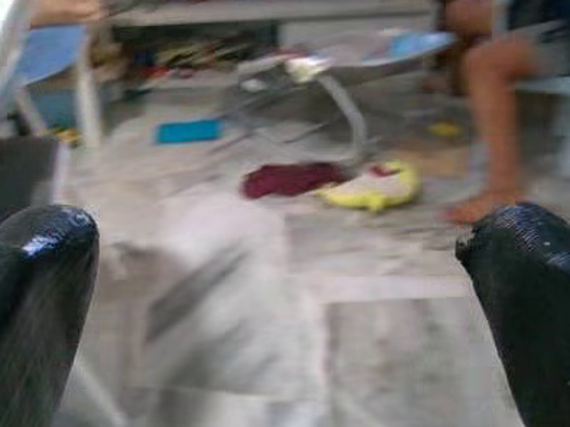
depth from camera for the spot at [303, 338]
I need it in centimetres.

117 cm.

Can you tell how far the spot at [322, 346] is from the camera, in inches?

45 in.

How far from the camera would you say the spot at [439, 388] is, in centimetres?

107 cm.

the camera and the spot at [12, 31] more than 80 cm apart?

No.

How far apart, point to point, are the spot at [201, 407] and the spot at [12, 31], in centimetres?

69 cm.

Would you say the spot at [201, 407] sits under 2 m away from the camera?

Yes.

